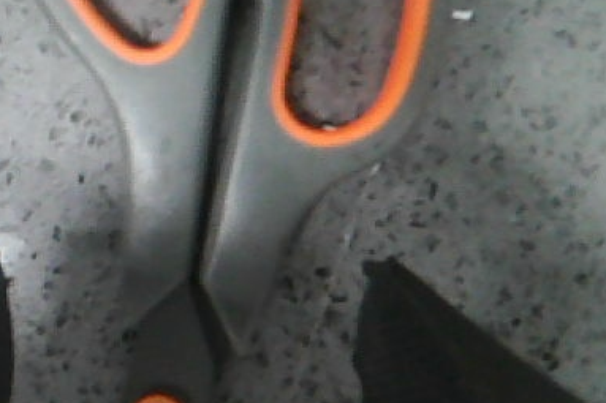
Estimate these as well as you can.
What planar nudge makes the fingers point straight at the scissors at (220, 204)? I need it in cm. No need to be exact.
Answer:
0 centimetres to the right / 1 centimetre up
Compute the distance along the gripper's forward axis from the finger tips to the scissors at (220, 204). I need it in cm. No need to be exact.
Answer:
2 centimetres
